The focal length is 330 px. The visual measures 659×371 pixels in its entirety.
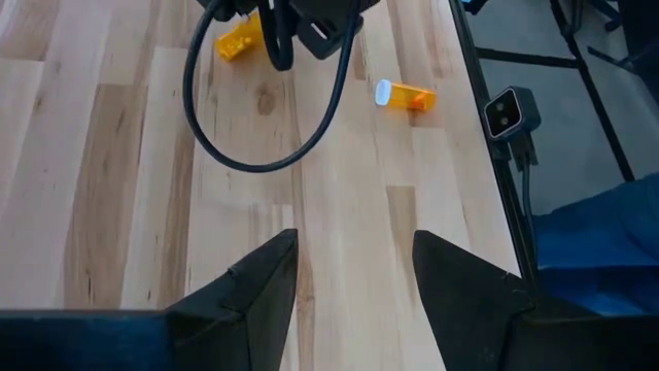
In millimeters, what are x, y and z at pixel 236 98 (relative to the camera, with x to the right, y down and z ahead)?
(-95, -89, 330)

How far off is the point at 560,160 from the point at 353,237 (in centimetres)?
161.6

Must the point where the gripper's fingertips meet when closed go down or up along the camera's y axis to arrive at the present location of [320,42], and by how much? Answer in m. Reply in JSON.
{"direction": "up", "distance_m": 0.128}

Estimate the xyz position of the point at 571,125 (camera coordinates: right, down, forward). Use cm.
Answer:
(118.5, -31.1, 162.8)

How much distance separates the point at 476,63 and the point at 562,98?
162.6 cm

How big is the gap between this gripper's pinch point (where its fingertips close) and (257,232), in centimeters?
19.5

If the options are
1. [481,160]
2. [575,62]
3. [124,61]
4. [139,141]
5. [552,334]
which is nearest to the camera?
[552,334]

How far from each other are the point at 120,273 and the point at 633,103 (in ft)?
7.966

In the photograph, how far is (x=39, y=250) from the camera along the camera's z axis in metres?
0.247

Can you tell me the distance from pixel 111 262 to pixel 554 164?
173.9 centimetres

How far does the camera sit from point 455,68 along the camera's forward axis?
1.356 feet

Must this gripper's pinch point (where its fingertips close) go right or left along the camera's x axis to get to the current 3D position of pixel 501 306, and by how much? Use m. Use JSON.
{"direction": "right", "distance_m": 0.021}

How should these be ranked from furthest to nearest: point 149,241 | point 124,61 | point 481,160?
point 481,160
point 124,61
point 149,241

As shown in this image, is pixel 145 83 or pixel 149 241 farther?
pixel 145 83

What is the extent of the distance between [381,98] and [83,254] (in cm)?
30.4

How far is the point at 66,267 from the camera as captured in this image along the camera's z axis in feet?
0.811

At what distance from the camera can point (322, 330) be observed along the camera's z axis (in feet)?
0.897

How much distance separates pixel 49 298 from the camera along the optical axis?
0.239 metres

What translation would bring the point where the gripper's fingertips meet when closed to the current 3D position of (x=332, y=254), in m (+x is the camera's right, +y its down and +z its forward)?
(-0.010, 0.039, 0.188)

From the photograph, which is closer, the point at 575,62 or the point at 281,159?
the point at 281,159

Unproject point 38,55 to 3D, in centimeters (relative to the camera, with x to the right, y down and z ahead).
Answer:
(-26.6, -12.1, 30.0)

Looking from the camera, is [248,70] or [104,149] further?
[248,70]

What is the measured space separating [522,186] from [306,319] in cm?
26.8

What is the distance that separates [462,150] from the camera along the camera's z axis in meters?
0.370

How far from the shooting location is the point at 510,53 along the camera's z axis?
169.8 centimetres

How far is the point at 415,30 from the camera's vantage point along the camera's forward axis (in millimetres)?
421

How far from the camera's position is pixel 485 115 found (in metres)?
0.380
